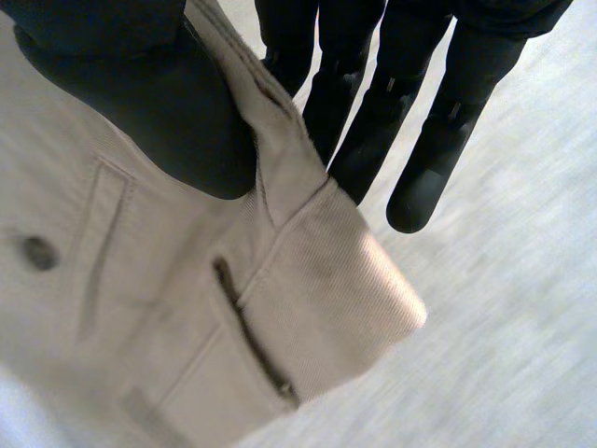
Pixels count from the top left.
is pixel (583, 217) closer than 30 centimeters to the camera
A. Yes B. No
B.
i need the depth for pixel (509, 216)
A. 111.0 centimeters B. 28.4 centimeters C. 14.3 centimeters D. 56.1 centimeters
D.
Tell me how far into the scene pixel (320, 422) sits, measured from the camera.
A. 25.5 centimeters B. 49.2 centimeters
B.
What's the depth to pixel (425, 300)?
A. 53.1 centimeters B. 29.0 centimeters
A.
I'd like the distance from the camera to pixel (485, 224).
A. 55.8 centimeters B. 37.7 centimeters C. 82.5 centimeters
A.
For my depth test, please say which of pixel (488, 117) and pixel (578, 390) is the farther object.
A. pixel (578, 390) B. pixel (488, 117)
B.
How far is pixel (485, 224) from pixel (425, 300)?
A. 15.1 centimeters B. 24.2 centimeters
A.
